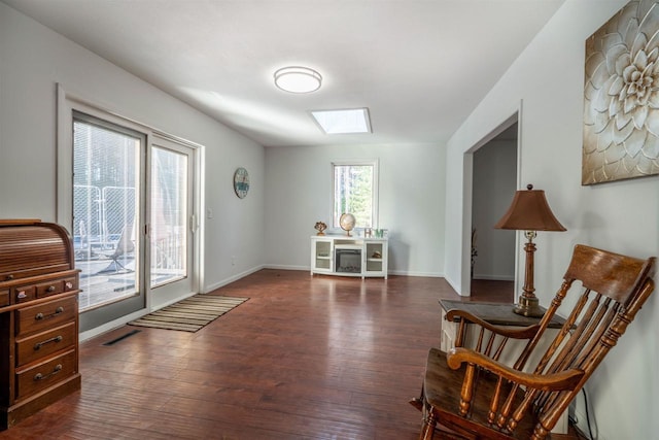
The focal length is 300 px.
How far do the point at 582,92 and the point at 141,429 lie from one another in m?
2.95

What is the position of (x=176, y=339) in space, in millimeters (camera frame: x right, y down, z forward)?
(-1388, 1084, 2744)

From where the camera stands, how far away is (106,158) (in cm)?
285

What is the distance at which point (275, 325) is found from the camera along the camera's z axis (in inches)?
123

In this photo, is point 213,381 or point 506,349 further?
point 213,381

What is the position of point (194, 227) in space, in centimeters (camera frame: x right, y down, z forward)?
(-187, 10, 417)

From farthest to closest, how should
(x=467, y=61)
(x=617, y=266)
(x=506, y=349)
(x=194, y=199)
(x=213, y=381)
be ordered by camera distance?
1. (x=194, y=199)
2. (x=467, y=61)
3. (x=213, y=381)
4. (x=506, y=349)
5. (x=617, y=266)

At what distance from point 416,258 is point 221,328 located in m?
3.81

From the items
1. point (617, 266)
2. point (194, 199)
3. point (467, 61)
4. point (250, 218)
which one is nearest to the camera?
point (617, 266)

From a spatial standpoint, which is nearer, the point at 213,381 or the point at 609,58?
the point at 609,58

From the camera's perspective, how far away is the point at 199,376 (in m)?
2.13

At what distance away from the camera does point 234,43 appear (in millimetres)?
2336

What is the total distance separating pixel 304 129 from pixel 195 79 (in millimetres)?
2008

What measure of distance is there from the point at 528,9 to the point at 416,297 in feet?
11.0

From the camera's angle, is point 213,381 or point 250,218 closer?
point 213,381

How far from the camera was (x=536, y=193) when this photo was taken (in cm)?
167

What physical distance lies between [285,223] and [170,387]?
435cm

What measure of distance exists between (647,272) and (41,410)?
9.82 feet

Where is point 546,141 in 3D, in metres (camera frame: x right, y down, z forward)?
(1.42, -0.51, 1.99)

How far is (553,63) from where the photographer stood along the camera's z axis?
6.31 ft

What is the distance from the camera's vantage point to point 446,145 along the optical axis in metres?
5.53

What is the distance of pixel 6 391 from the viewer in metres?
1.61

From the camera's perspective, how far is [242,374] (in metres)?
2.16
